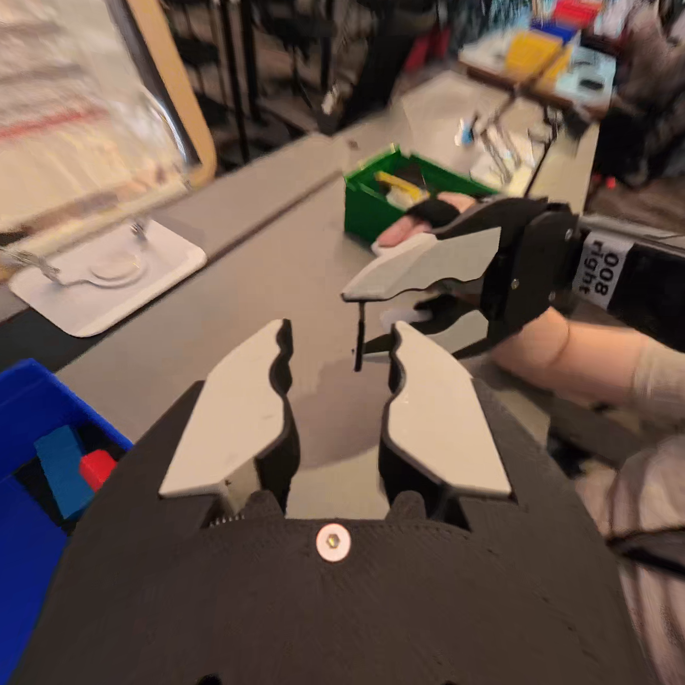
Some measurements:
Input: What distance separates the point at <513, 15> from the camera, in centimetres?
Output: 471.9
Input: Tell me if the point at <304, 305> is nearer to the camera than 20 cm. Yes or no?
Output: No
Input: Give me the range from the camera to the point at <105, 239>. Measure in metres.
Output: 0.473
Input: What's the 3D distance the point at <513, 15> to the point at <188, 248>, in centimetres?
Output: 737.9
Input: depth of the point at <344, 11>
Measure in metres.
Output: 4.568
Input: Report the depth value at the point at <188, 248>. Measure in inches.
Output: 19.4
